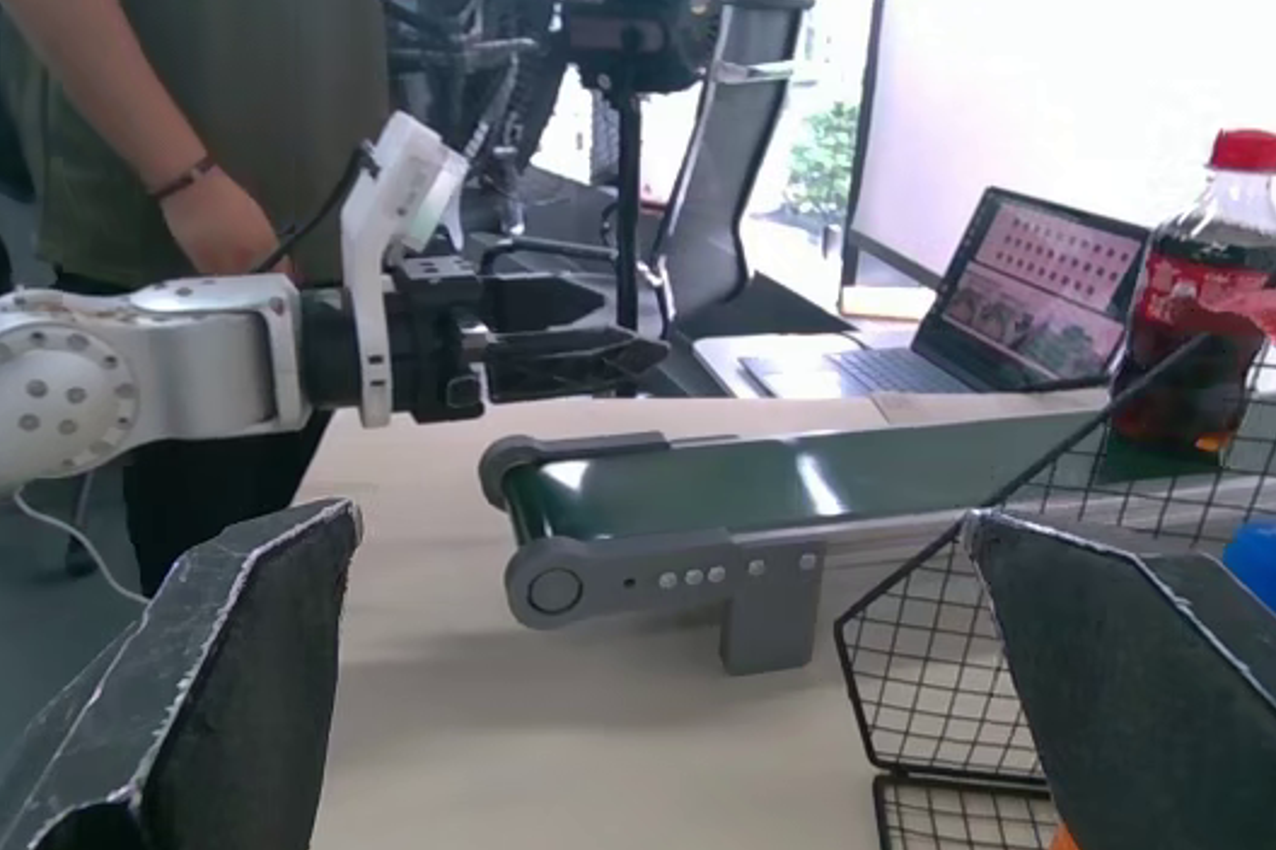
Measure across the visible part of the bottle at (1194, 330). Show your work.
Real span ~ 16.3 cm
Opposite edges: (1164, 449), (1247, 131)
Apparent span = sqrt((1247 - 1164)**2 + (449 - 131)**2) = 329 px
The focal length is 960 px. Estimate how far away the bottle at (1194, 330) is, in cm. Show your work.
Depth = focal length * real span / apparent span = 960 * 16.3 / 329 = 47.6 cm
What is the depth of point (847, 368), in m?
1.089
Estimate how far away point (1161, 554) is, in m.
0.077
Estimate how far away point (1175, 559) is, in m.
0.076
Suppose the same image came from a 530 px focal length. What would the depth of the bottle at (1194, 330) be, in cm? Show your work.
Depth = focal length * real span / apparent span = 530 * 16.3 / 329 = 26.3 cm
